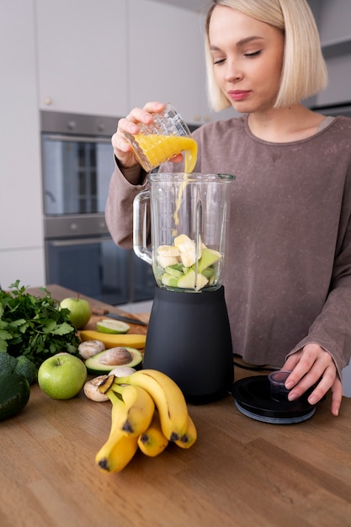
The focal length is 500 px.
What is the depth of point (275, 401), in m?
0.77
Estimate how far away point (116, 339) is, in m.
1.08
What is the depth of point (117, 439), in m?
0.62
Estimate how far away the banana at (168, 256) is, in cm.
83.5
